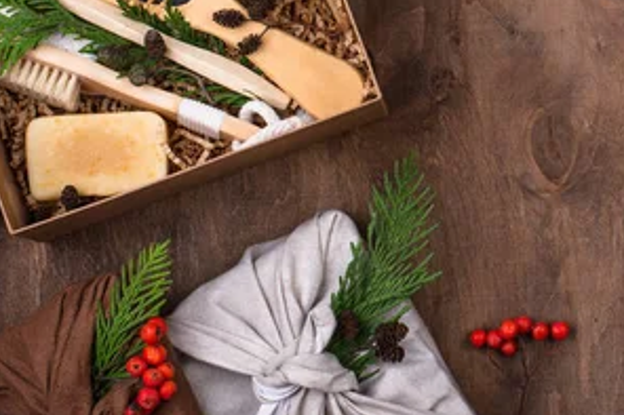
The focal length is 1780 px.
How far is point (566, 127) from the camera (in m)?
1.065
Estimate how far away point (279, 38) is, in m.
1.019
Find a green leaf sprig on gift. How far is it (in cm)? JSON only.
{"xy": [384, 270], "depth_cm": 102.3}
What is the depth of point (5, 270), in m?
1.057
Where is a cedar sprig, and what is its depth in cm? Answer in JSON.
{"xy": [47, 17], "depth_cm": 99.9}
